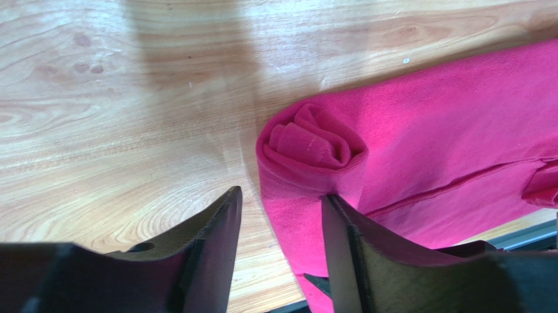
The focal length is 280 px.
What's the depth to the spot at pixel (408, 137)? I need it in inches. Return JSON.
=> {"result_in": 6.9}
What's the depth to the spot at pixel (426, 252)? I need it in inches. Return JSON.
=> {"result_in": 2.9}
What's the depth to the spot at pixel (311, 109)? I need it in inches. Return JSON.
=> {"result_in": 5.6}
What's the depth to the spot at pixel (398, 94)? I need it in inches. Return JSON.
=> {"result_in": 6.0}
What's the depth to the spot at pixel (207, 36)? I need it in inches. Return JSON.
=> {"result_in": 4.5}
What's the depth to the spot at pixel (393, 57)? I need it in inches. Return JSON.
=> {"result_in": 5.7}
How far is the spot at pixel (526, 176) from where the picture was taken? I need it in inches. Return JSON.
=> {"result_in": 9.4}
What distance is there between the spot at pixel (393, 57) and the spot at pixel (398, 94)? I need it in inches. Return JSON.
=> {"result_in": 0.8}
